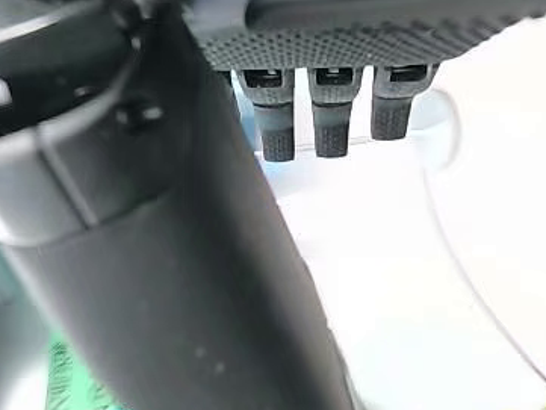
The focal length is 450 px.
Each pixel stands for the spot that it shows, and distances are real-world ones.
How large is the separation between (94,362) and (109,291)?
15mm

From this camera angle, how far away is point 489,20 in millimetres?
62

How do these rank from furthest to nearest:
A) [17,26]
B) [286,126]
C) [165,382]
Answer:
[286,126]
[165,382]
[17,26]

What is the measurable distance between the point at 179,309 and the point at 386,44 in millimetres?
60

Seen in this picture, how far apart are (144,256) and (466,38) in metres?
0.07

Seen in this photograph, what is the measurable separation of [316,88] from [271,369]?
97 millimetres

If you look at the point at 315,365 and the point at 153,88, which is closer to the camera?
the point at 153,88

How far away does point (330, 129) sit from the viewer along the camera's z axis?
17.1 centimetres

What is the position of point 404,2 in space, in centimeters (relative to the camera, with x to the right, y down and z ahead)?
(1.6, -2.5, 5.6)

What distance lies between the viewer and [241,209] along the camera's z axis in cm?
6.8

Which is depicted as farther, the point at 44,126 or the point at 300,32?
the point at 300,32

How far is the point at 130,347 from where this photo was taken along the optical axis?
2.71 inches

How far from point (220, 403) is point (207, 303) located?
0.02m

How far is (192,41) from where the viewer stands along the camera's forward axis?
0.06m

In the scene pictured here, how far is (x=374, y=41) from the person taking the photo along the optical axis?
0.08m

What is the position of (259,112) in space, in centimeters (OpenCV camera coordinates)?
(-0.5, -3.1, 15.2)

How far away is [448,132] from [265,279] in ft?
3.82

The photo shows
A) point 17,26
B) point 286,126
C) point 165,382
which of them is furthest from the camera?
point 286,126

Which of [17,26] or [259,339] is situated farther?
[259,339]

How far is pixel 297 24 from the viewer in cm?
6.5

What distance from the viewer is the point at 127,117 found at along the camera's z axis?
0.175 ft

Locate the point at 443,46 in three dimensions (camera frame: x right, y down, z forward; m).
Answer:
(0.031, -0.029, 0.083)

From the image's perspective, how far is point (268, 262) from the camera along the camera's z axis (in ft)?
0.24
